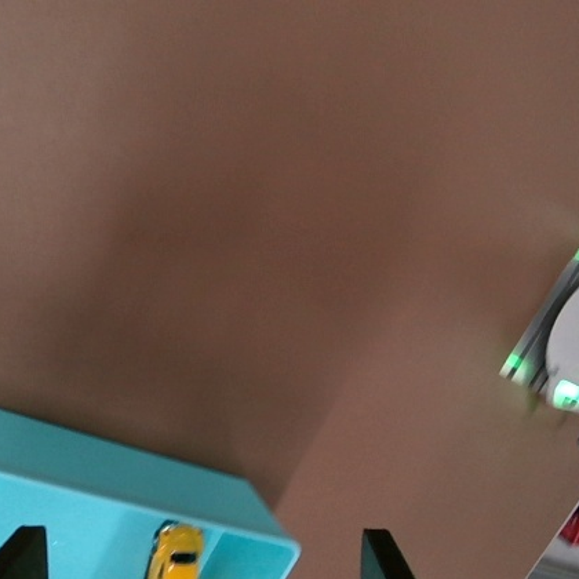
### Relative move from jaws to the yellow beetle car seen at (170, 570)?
Roughly 5.4 cm left, 17.9 cm down and 30.8 cm forward.

